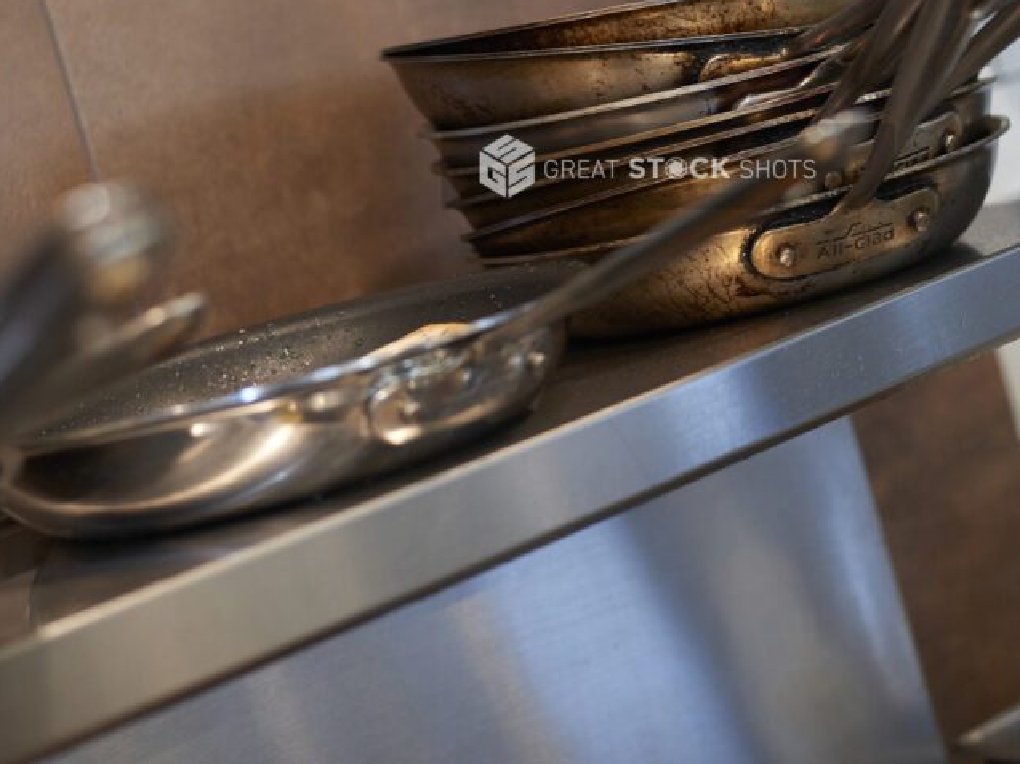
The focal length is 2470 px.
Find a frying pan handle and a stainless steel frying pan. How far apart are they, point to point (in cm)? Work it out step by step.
Frying pan handle: pixel (689, 228), depth ≈ 102.3 cm
Stainless steel frying pan: pixel (281, 414), depth ≈ 103.5 cm
Difference in the image plane ≈ 18.8 cm
Depth difference = 103.5 − 102.3 = 1.2 cm
Distance = √(difference in the image plane² + depth difference²) = √(18.8² + 1.2²) = 18.8 cm
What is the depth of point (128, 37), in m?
1.423
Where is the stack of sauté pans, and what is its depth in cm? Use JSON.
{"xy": [679, 143], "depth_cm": 121.4}
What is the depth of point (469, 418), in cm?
107.4
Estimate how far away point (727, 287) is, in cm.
122.6
